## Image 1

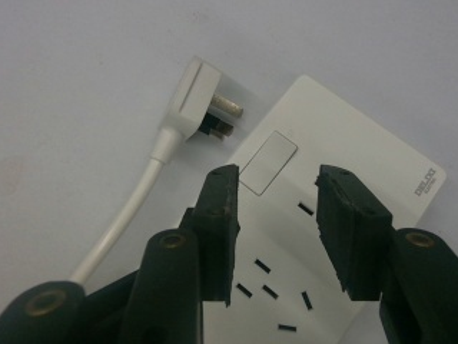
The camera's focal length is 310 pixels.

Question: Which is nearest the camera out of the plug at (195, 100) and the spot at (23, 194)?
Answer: plug at (195, 100)

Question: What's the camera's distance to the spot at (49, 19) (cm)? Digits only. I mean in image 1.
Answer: 20.5

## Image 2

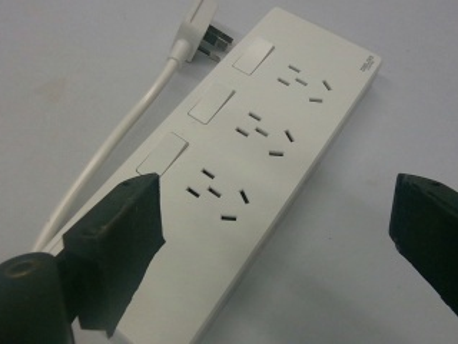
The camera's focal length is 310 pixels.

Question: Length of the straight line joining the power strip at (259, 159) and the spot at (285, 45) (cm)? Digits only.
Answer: 8.5

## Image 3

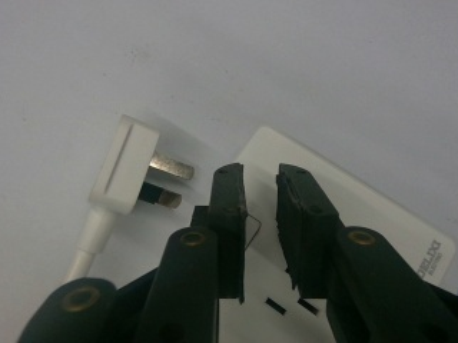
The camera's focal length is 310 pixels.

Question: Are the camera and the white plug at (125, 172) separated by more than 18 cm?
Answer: No

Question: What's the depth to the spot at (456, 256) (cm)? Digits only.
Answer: 12.8

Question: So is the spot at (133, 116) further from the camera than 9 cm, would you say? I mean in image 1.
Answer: Yes

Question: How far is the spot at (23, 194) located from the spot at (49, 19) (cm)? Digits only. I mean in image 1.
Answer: 11.3

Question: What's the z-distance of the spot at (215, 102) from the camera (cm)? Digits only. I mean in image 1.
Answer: 16.4

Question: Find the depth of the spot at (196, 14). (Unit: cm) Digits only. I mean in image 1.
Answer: 19.6

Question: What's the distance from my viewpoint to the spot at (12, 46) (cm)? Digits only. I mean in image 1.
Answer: 20.3

